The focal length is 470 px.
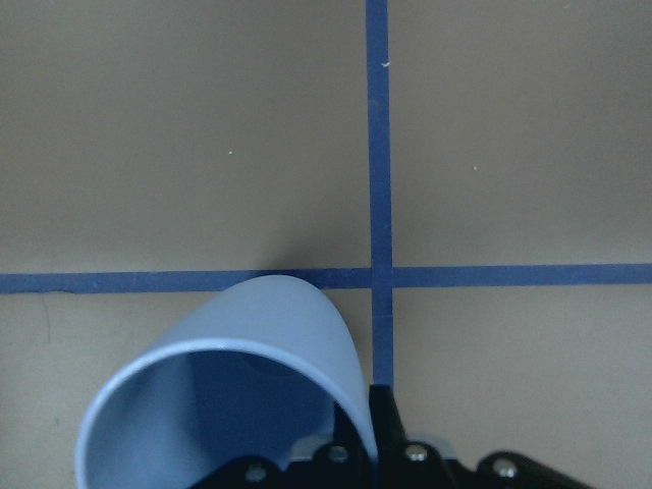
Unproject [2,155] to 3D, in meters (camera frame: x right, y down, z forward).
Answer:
(-0.150, -0.042, 0.217)

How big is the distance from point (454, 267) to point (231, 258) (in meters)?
0.106

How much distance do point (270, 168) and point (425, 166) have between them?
2.83 inches

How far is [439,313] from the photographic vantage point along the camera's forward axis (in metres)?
0.227

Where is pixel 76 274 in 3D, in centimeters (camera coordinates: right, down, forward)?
(-11.8, 1.3, 22.3)

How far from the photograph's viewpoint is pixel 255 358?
8.51 inches

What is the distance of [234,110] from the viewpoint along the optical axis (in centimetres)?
21.7

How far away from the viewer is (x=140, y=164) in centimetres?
21.9

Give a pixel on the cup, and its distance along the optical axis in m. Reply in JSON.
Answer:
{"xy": [259, 320], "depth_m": 0.141}

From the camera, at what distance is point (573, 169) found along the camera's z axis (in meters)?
0.221

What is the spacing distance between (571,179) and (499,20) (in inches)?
3.16

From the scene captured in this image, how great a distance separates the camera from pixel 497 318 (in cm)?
22.7

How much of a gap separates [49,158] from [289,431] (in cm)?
16.4

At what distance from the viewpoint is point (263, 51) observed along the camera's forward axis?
215 mm

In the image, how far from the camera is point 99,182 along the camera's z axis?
21.9 cm
